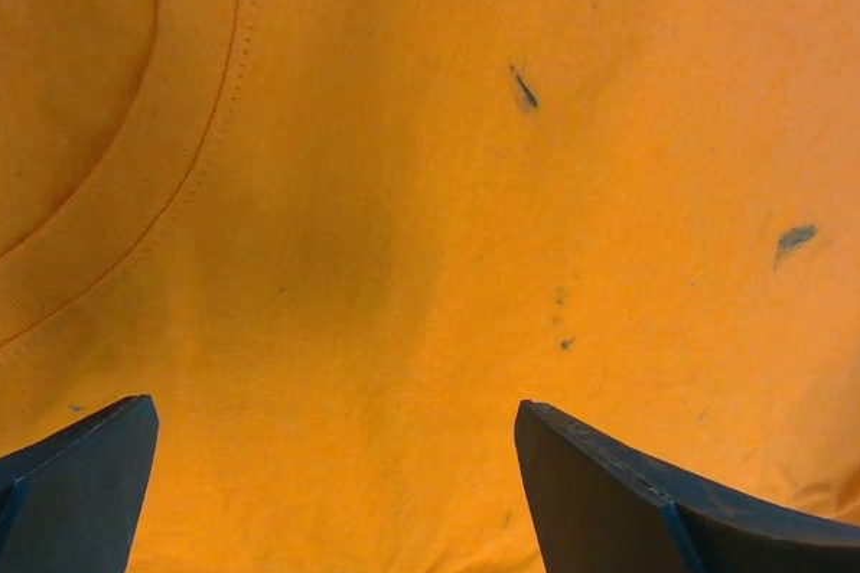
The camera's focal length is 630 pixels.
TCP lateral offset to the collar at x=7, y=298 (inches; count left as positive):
+2.9
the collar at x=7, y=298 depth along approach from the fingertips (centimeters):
1.7
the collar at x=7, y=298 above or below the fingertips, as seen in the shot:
above
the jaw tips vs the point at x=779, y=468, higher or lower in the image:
higher
